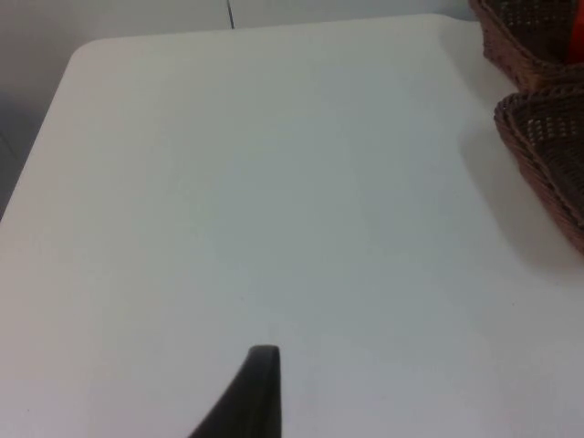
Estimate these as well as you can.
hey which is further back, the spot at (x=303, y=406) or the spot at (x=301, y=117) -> The spot at (x=301, y=117).
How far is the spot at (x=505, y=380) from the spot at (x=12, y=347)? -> 39.1cm.
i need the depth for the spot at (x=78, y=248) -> 52.9cm.
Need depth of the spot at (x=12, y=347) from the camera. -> 46.4cm.
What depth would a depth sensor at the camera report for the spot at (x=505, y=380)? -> 41.5cm.
